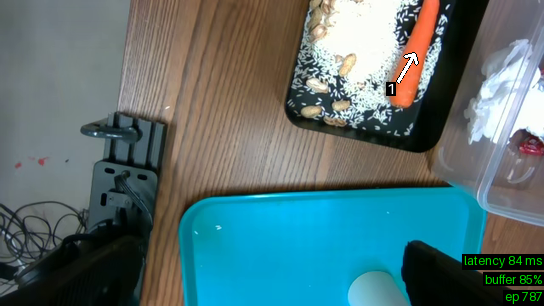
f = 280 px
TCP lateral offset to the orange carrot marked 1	15.9 centimeters to the right
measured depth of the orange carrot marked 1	30.8 centimeters
